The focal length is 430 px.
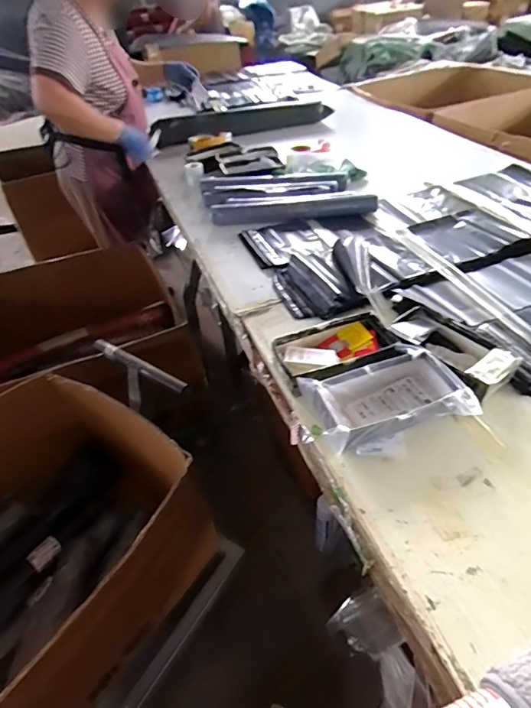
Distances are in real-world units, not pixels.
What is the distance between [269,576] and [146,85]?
165.0 centimetres

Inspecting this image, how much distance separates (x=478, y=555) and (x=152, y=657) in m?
0.82

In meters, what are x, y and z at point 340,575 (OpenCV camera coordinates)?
(0.199, 0.585, 1.134)

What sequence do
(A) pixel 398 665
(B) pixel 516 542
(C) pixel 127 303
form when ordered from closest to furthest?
(B) pixel 516 542
(A) pixel 398 665
(C) pixel 127 303

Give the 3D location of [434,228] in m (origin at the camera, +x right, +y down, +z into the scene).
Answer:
(0.430, -0.319, 1.089)

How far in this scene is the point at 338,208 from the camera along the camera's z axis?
1173 millimetres

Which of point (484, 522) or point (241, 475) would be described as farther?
point (241, 475)

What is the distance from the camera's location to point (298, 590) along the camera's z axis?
1240 millimetres

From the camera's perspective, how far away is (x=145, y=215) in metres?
1.87

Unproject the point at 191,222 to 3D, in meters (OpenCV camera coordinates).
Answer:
(-0.205, -0.364, 1.193)

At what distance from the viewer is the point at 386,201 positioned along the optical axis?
3.889ft

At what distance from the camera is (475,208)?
114.8 centimetres

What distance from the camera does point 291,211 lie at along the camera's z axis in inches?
46.36

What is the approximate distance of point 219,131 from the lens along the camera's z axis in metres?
1.54

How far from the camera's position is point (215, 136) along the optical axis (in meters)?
1.52

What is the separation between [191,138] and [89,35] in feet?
1.61

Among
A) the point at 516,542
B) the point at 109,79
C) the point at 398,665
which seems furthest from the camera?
the point at 109,79

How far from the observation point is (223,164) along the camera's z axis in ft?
4.60

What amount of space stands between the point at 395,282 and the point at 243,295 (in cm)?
33.7

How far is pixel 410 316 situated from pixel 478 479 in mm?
318

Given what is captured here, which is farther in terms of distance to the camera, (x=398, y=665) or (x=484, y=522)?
(x=398, y=665)

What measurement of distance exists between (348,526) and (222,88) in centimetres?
197.3

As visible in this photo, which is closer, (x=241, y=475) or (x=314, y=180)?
(x=314, y=180)
